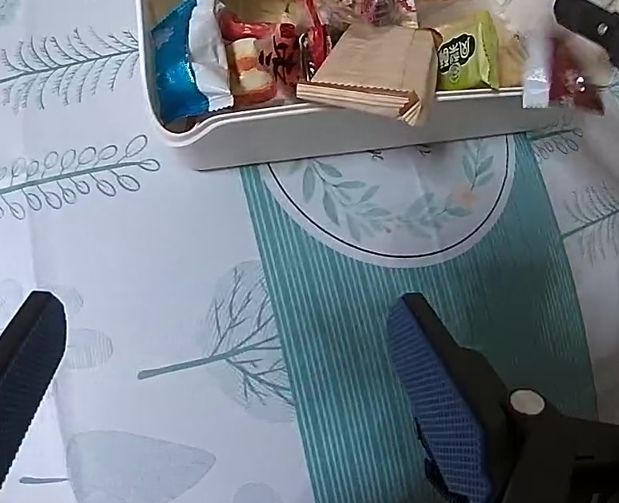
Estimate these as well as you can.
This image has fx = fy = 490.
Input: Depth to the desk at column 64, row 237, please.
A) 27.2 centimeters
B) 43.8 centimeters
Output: A
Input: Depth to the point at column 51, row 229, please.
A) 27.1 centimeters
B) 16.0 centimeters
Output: A
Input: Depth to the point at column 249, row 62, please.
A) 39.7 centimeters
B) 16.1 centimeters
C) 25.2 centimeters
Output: C
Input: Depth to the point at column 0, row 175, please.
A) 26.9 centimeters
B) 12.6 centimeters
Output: A
